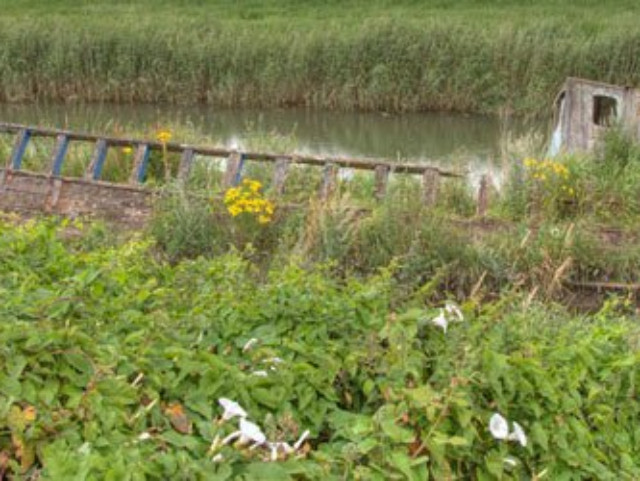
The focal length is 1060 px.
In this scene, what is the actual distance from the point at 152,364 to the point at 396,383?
31.6 inches

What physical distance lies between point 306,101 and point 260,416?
69.3 feet

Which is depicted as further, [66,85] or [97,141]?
[66,85]

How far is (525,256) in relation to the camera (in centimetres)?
1031

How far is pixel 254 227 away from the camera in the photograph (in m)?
10.5

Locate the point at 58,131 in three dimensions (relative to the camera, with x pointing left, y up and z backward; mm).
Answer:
(2821, 1179, -11807)

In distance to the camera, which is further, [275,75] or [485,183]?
[275,75]

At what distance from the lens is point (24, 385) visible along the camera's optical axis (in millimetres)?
3122

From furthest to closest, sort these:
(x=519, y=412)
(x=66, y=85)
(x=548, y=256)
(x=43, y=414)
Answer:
(x=66, y=85) → (x=548, y=256) → (x=519, y=412) → (x=43, y=414)

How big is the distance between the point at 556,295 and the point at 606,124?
19.1ft

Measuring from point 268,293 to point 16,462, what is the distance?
4.68 ft

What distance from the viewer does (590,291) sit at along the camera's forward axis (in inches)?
416

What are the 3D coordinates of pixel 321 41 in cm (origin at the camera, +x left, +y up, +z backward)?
(-5, 458, -2445)

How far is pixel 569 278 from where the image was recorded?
10.6 metres

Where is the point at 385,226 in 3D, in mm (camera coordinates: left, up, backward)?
(-643, 142, -10392)

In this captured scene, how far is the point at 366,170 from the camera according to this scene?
493 inches

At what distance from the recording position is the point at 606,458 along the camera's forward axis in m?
3.72

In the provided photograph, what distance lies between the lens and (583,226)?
421 inches

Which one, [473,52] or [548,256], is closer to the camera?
[548,256]

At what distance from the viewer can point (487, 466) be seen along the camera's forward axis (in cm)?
335

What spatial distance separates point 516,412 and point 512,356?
0.21 meters

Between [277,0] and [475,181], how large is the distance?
2203 cm

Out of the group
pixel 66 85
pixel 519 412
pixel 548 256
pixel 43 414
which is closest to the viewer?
pixel 43 414
